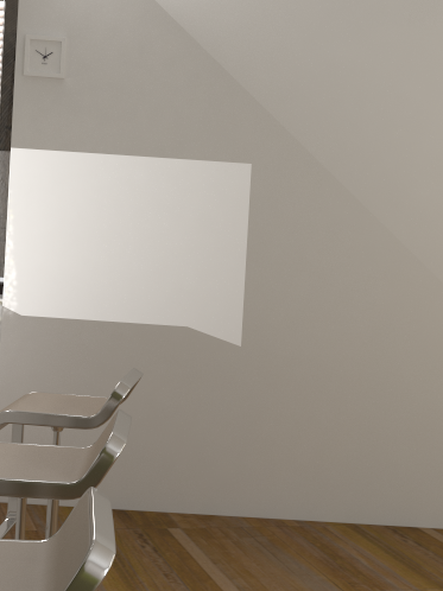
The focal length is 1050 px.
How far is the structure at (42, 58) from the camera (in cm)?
472.1
